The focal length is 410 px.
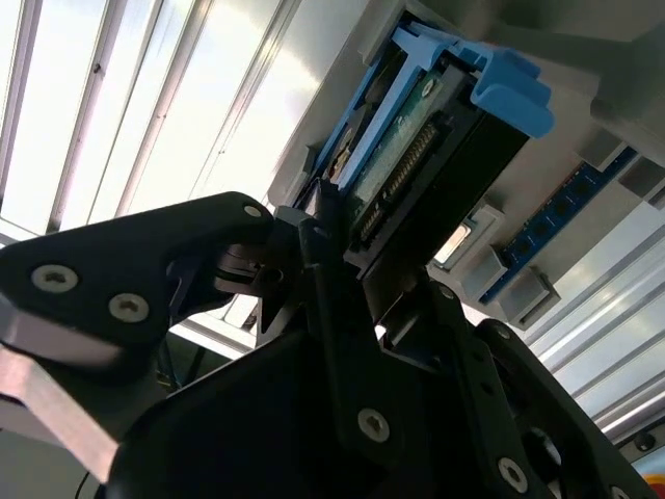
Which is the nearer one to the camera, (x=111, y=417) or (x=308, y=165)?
(x=111, y=417)

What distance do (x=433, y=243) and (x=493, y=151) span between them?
1.07 inches

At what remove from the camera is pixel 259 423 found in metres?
0.064

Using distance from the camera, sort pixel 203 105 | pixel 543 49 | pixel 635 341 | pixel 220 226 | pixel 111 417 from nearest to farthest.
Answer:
pixel 111 417 < pixel 220 226 < pixel 543 49 < pixel 203 105 < pixel 635 341

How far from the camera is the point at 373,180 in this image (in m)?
0.126

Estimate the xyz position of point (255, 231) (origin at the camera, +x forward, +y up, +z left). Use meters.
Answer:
(0.104, 0.004, 0.019)

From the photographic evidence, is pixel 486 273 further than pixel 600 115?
Yes

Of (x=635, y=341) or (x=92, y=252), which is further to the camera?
(x=635, y=341)

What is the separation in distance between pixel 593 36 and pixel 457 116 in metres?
0.077

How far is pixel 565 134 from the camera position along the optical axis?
238 millimetres

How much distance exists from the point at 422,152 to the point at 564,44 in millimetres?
89

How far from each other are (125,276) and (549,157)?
248 mm

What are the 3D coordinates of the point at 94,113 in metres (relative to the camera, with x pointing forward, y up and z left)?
(0.253, 0.083, 0.147)

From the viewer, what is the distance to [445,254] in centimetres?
27.1

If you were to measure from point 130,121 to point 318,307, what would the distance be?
0.749 ft

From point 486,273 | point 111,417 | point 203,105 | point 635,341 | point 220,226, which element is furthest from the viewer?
point 635,341

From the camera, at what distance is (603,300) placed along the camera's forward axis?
30.9 centimetres

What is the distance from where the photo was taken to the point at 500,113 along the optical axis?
8.7cm

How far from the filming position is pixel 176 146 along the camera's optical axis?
26.1 centimetres

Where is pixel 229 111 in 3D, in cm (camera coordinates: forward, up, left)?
(24.9, 8.2, 6.1)

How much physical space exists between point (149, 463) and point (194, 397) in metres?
0.012

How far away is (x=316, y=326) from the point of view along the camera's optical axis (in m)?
0.082

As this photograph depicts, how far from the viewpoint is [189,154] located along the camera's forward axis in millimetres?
264
